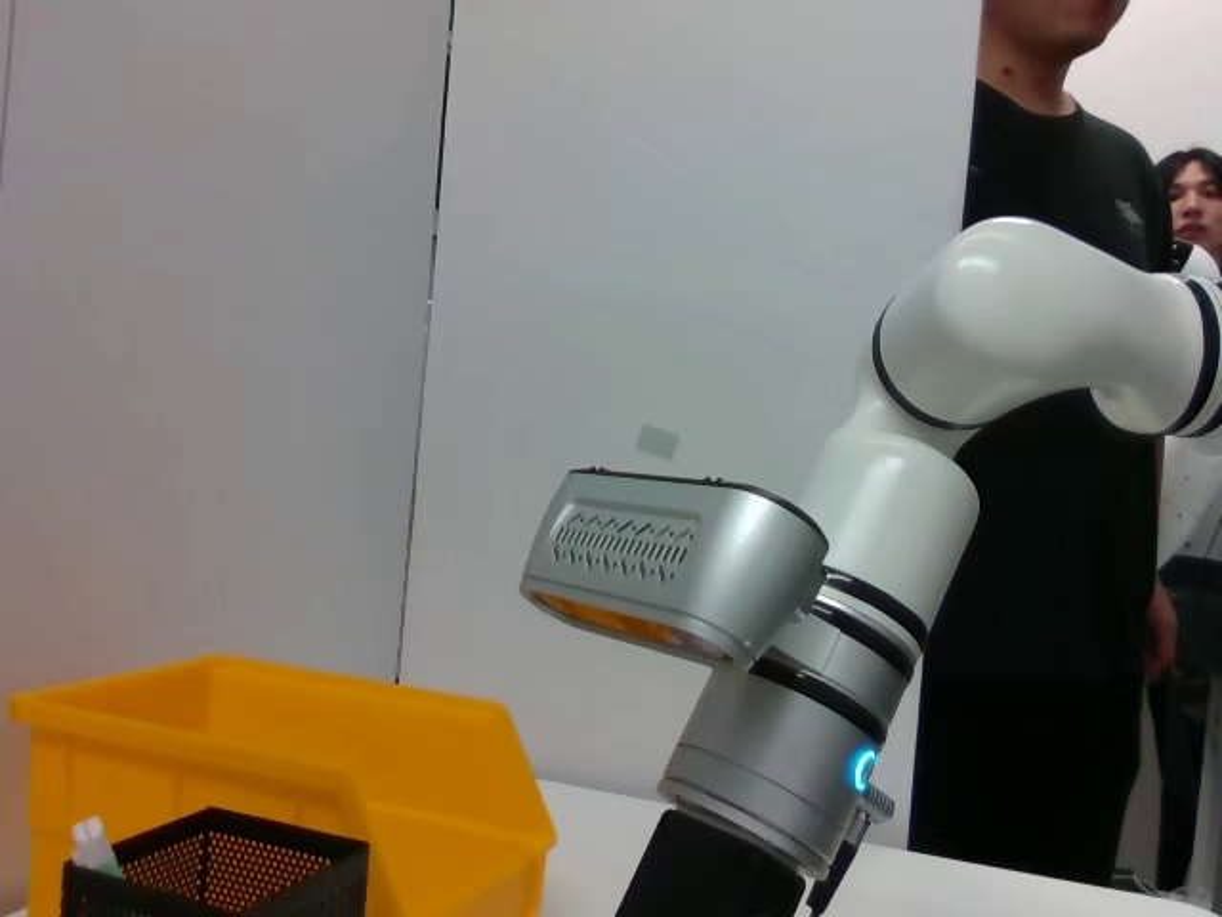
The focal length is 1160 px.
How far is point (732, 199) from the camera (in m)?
0.852
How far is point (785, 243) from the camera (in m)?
0.841
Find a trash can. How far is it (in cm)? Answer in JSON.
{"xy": [268, 763], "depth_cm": 47.5}
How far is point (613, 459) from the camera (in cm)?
87.7
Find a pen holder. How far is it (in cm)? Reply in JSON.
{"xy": [212, 870], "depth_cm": 43.3}
